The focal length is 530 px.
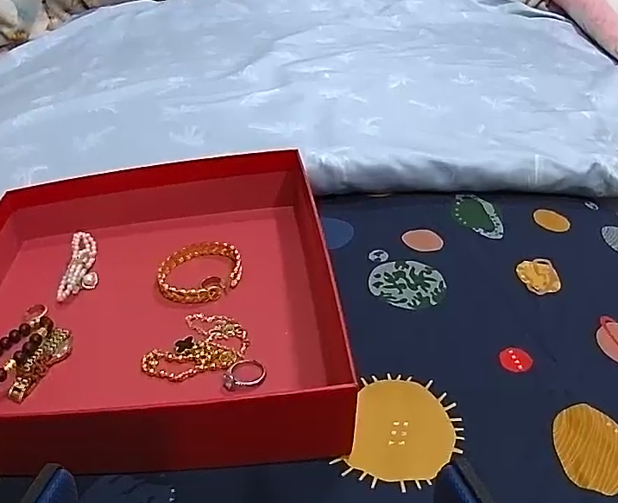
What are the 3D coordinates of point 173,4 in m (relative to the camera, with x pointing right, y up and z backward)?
(-0.261, 0.517, -0.999)

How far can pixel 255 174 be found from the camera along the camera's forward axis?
41.0 centimetres

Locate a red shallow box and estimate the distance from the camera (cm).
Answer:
[115, 439], 21.0 cm

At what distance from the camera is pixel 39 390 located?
27.3cm

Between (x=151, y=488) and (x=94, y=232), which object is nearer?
(x=151, y=488)

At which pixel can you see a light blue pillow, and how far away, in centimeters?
[339,98], 54.7 centimeters

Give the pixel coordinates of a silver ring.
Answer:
(246,374)

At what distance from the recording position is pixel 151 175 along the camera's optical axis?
399 millimetres

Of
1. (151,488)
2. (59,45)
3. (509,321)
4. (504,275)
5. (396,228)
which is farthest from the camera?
(59,45)

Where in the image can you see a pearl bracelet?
(78,264)

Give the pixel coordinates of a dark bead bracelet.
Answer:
(11, 361)

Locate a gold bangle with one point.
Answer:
(198, 272)

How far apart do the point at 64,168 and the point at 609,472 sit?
0.464 m

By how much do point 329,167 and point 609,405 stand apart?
26.8 cm

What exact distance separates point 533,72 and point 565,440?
23.28 inches

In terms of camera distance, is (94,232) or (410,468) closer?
(410,468)

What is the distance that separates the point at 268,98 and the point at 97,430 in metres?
0.418

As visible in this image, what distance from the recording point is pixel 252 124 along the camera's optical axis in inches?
19.21

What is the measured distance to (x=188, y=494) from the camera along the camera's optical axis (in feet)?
0.712

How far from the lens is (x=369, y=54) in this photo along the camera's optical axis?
0.695 metres

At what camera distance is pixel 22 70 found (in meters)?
0.760

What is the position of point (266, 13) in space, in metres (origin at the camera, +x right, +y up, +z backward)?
(-0.069, 0.447, -0.930)

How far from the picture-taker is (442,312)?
1.056 ft
